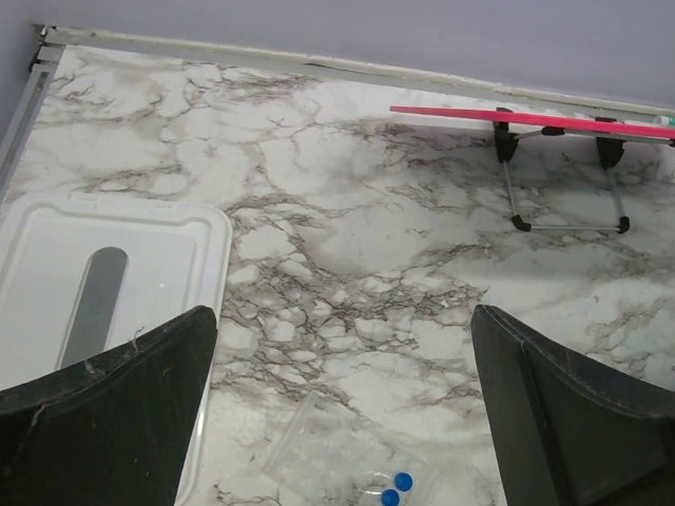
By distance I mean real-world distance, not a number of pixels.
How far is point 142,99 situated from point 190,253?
8.65 inches

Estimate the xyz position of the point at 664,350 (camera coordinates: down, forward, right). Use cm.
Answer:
(11.0, 48.6, 36.9)

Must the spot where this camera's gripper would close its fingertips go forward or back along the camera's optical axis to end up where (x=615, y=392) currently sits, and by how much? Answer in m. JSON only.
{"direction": "back", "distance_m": 0.074}

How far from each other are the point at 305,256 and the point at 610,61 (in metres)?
0.496

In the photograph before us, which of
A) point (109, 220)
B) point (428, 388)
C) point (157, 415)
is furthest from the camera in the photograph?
point (109, 220)

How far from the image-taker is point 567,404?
80mm

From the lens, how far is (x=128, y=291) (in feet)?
1.440

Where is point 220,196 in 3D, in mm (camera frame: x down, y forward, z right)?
(-61, 510, -126)

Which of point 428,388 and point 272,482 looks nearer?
point 272,482

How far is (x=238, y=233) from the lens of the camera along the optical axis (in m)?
0.493

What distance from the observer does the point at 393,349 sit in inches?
17.96

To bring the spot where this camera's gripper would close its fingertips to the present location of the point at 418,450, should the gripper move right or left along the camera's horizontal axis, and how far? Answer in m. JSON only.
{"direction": "right", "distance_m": 0.072}

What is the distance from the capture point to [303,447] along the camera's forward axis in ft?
1.342

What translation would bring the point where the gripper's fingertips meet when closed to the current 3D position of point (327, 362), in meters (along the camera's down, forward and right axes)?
(0.085, 0.295, -0.012)

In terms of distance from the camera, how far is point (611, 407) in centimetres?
6.6

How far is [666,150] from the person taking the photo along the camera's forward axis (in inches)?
24.36

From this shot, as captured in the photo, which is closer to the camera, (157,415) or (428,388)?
(157,415)

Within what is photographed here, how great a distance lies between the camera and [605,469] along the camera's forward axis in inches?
2.64

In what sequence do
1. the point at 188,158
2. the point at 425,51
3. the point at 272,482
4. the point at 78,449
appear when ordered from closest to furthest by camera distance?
the point at 78,449
the point at 272,482
the point at 188,158
the point at 425,51

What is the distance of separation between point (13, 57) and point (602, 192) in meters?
0.746

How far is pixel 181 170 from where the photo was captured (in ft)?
1.704

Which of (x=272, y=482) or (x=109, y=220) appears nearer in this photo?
(x=272, y=482)

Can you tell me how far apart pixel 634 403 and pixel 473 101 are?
61.7 cm

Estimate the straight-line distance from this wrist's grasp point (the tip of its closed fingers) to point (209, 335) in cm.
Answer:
4.3

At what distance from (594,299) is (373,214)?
0.272 meters

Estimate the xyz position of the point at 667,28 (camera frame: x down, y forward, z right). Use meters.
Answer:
(-0.283, 0.546, 0.416)

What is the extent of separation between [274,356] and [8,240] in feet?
0.898
